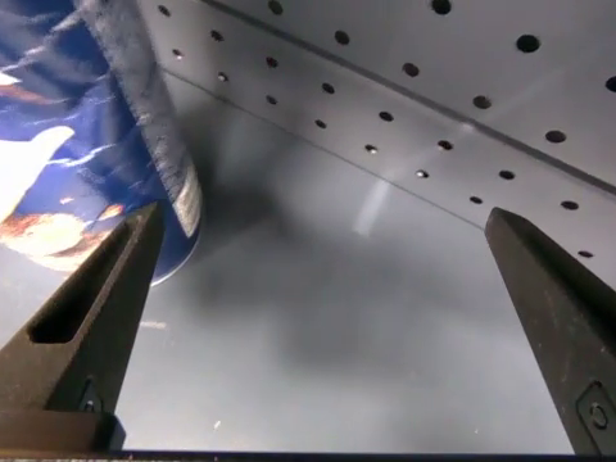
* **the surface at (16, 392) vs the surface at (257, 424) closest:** The surface at (16, 392).
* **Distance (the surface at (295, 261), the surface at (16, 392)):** 0.14 metres.
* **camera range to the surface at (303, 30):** 0.15 metres.
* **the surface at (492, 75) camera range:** 0.13 metres.
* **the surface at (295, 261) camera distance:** 0.20 metres.
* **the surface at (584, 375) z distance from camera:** 0.08 metres.
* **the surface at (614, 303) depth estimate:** 0.08 metres.
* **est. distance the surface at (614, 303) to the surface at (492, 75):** 0.08 metres.
